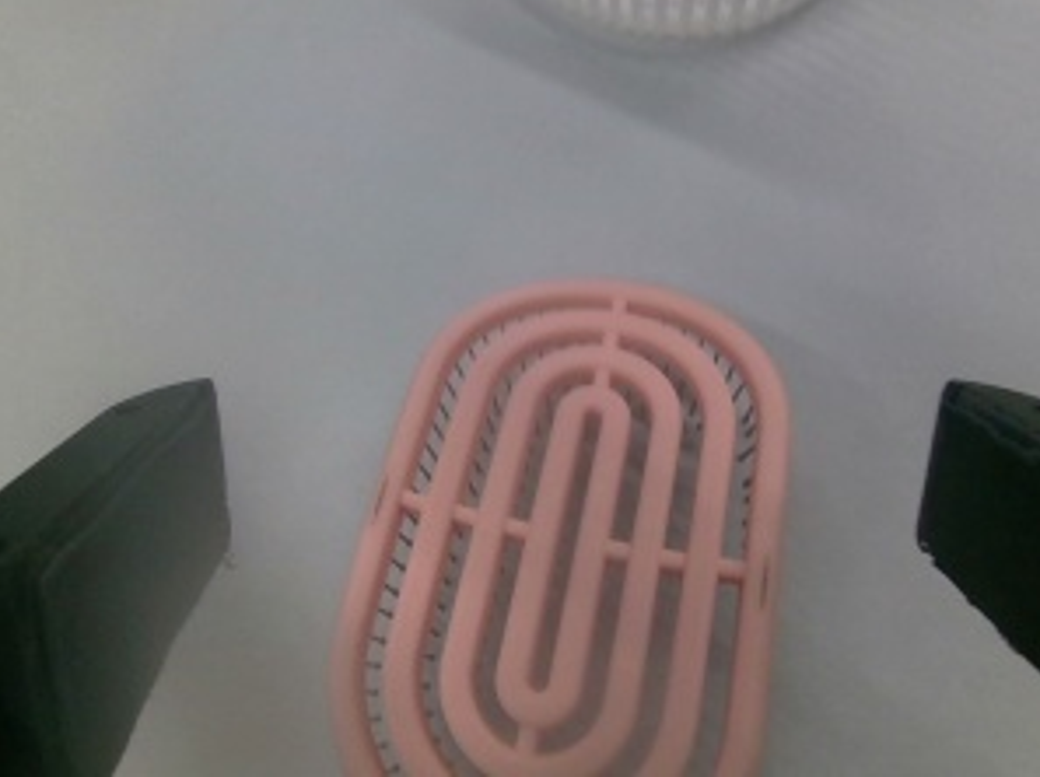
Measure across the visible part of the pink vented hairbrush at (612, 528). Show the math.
True span ≈ 7.2 cm
Edges: (365, 528), (779, 528)
Span in the image = 779 − 365 = 414 px
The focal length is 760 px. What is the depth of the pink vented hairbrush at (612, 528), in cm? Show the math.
Depth = focal length × true span ÷ span in the image = 760 × 7.2 ÷ 414 = 13.2 cm
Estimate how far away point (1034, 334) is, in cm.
17.3
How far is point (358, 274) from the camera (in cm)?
20.7
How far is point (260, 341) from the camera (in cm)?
20.2
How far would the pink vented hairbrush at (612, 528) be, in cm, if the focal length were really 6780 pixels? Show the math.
Depth = focal length × true span ÷ span in the image = 6780 × 7.2 ÷ 414 = 117.9 cm
